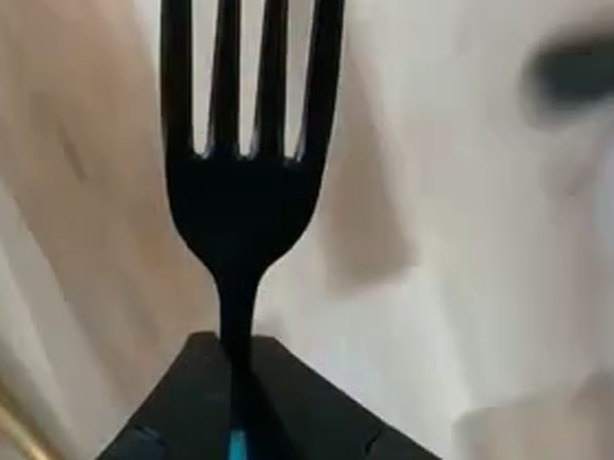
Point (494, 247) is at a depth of 18.1 centimeters.
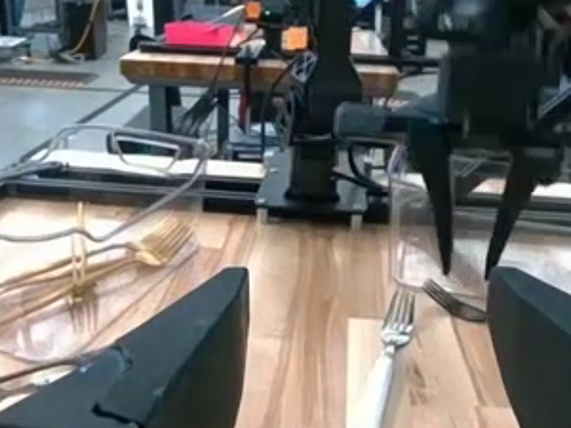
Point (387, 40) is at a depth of 200.3 centimeters.
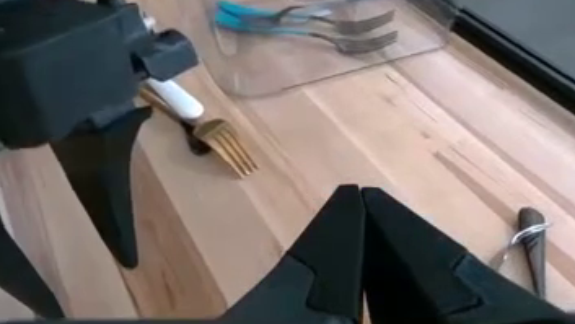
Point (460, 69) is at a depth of 46.2 centimeters.
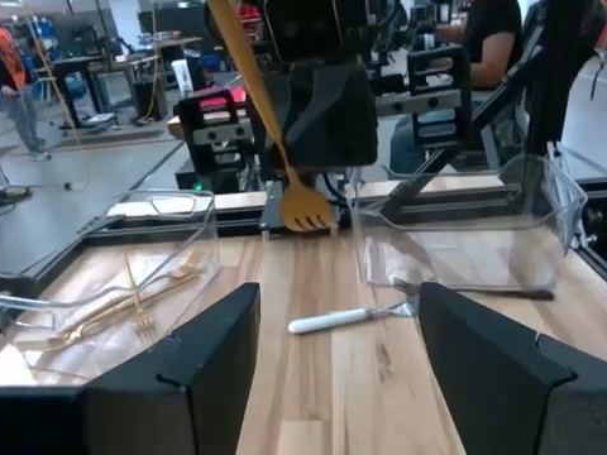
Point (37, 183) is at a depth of 391.9 centimeters.
